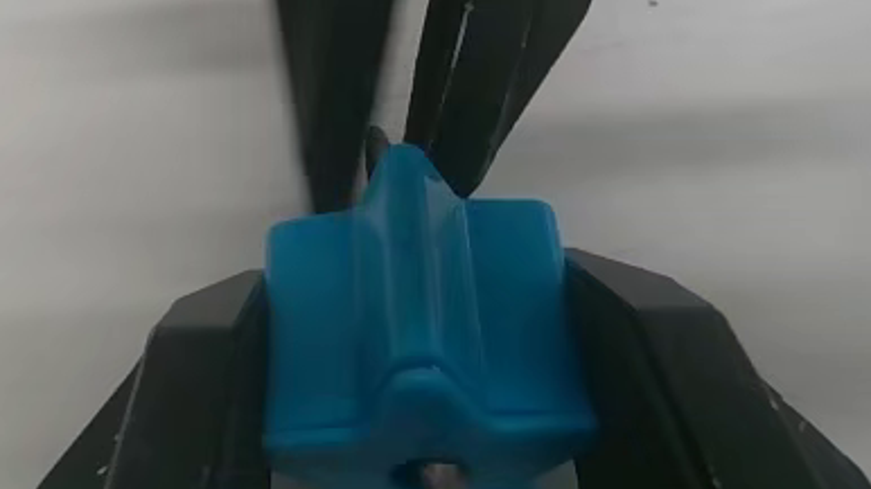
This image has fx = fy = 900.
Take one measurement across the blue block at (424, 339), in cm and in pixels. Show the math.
True span ~ 2.8 cm
Opposite edges: (268, 345), (572, 335)
Apparent span = sqrt((572 - 268)**2 + (345 - 335)**2) = 304 px
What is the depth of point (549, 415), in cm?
7.7
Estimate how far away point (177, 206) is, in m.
0.13
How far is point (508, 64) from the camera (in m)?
0.10
